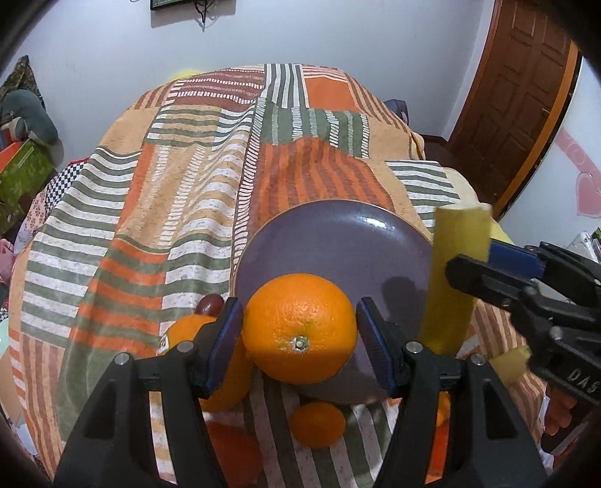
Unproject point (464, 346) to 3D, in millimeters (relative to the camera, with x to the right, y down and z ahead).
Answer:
(156, 98, 163)

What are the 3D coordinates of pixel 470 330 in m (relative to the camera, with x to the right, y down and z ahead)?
(0.168, 0.086, 0.172)

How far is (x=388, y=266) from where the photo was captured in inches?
8.24

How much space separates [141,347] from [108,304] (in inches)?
2.14

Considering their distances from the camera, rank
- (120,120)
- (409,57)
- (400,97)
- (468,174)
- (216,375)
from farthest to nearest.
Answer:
(468,174) → (400,97) → (409,57) → (120,120) → (216,375)

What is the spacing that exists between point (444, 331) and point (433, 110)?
211.0 cm

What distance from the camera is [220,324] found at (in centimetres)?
9.2

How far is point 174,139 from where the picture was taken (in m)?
0.30

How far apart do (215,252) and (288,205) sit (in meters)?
0.10

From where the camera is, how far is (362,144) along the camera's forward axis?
1.247 ft

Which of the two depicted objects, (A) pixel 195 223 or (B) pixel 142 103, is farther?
(B) pixel 142 103

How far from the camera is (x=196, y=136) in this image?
32.3 cm

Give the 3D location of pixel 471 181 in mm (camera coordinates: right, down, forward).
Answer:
(1547, -561, 1608)

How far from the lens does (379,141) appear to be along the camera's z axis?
1.305ft

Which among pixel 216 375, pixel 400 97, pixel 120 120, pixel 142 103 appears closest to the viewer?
pixel 216 375

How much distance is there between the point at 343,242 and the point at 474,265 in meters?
0.14

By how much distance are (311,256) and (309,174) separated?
5.31 inches

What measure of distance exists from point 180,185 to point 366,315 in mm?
268

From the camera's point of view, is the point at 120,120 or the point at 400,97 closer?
the point at 120,120

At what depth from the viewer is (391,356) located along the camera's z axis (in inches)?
2.83

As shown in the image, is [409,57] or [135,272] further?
[409,57]

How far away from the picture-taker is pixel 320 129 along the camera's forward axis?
33.5cm

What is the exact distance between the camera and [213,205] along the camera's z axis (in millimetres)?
220
